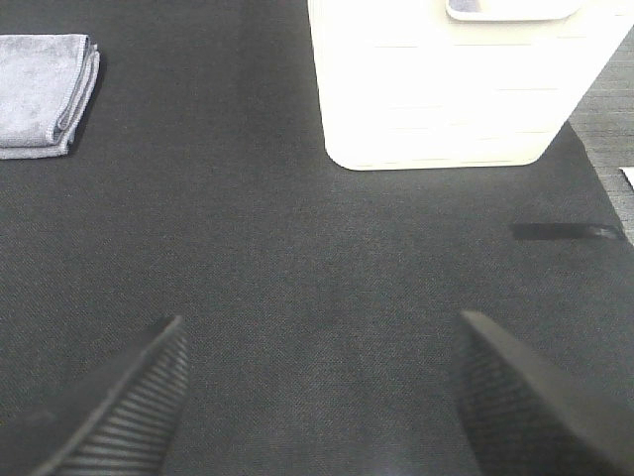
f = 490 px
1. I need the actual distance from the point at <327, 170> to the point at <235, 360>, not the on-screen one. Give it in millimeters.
199 mm
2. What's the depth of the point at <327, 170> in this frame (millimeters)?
468 mm
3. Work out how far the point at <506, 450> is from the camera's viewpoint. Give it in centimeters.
9.1 cm
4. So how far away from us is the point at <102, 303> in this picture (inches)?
14.8 in
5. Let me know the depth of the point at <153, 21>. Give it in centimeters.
60.3 cm
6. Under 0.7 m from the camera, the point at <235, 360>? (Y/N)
Y
